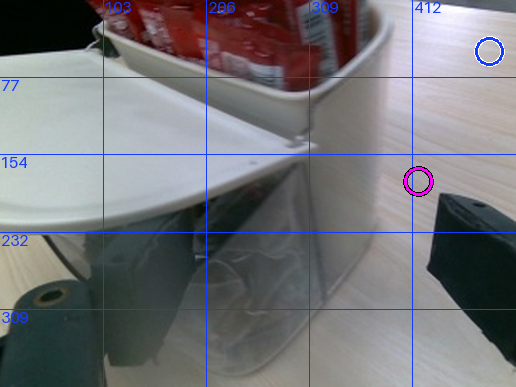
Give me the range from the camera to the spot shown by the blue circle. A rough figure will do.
approximately 0.33 metres
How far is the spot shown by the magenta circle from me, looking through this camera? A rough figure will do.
approximately 0.25 metres
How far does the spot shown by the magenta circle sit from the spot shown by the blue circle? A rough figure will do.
approximately 0.19 metres
